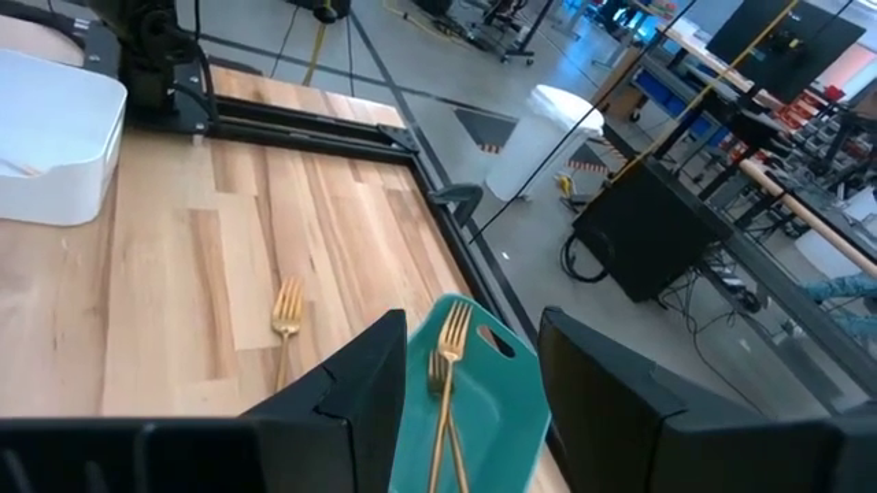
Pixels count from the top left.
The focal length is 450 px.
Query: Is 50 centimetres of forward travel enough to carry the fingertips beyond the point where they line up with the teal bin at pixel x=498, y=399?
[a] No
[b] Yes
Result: [b] Yes
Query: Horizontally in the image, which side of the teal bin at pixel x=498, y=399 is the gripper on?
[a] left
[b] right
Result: [a] left
